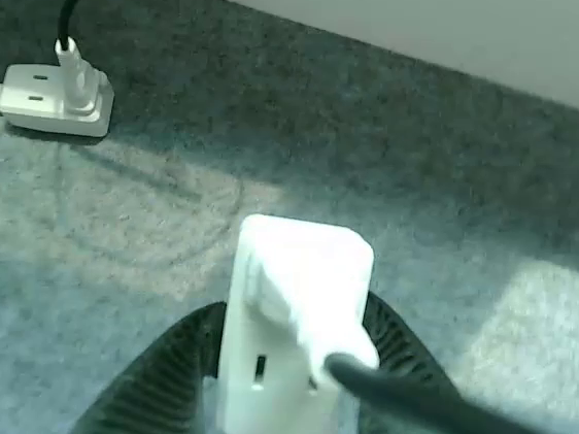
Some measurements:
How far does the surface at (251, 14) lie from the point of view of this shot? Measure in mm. 291 mm
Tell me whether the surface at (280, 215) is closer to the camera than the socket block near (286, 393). no
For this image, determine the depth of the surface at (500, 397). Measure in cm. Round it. 25 cm
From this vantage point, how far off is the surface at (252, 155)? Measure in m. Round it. 0.27 m
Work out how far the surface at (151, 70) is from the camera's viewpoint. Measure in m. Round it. 0.27 m
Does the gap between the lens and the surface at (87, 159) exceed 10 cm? yes
